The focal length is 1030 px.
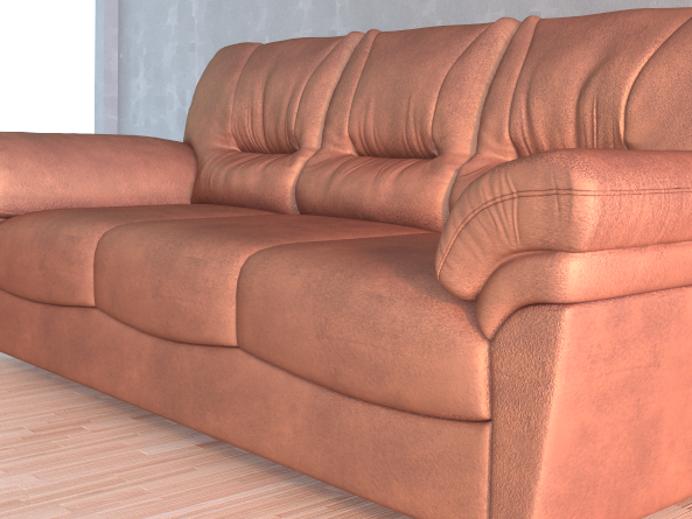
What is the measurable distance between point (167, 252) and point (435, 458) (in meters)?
0.81

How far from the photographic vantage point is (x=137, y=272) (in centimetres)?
225

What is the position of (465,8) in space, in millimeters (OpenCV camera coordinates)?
(441, -929, 3789)

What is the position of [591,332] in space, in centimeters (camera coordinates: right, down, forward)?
(35, 10, 150)

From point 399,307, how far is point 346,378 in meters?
0.18

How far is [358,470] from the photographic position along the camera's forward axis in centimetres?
179

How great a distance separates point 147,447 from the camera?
2.21 meters

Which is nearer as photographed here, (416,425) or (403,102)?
(416,425)

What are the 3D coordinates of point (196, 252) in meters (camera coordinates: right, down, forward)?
(-0.31, -0.01, 2.12)

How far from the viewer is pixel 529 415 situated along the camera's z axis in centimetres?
151

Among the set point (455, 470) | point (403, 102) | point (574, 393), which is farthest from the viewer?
point (403, 102)

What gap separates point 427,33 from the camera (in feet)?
8.87

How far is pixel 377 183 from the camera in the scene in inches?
100

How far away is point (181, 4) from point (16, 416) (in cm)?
319

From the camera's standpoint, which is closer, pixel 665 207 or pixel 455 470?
pixel 665 207

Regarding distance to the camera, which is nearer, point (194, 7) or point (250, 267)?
point (250, 267)

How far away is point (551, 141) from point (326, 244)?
63 centimetres

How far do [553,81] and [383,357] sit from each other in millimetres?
912

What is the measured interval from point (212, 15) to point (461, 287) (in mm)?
3681

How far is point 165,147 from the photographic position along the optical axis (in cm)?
326

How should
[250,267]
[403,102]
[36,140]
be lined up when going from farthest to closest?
[36,140] → [403,102] → [250,267]

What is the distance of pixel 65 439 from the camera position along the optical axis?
88.6 inches

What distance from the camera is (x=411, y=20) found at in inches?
157
